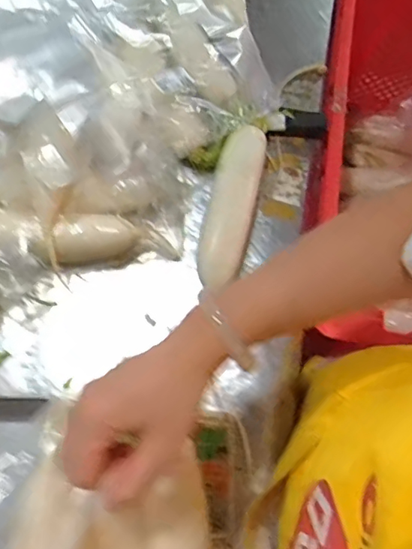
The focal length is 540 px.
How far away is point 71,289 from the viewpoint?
0.686 m

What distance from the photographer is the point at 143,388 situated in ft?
1.152

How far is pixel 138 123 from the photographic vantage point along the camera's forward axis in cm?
65.4

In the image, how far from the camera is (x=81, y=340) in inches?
26.23

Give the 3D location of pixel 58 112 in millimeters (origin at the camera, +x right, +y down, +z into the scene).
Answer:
(-170, -187, 603)

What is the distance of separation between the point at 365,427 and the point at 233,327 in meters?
0.113

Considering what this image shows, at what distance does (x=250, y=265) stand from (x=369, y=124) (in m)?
0.442

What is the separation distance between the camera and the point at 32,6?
2.087 feet

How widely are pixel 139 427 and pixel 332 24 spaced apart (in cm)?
72.7

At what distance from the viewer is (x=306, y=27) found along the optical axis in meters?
0.843

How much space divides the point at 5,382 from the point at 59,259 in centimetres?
16.0

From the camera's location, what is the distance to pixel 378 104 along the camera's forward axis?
3.675ft

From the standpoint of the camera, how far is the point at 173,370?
1.177 ft

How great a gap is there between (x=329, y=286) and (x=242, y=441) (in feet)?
1.006

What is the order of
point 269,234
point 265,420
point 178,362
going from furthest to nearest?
point 269,234
point 265,420
point 178,362

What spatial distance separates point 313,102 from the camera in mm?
780

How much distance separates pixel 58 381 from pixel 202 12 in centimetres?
52.0

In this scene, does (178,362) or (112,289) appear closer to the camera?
(178,362)

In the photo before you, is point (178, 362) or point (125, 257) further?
point (125, 257)

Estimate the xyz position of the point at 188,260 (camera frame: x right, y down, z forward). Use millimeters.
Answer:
(-23, -19, 697)

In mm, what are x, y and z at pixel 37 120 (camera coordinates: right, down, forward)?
(-196, -179, 608)

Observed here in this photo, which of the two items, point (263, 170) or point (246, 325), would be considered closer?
point (246, 325)

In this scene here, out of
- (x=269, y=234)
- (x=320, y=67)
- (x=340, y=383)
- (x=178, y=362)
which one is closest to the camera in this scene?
(x=178, y=362)
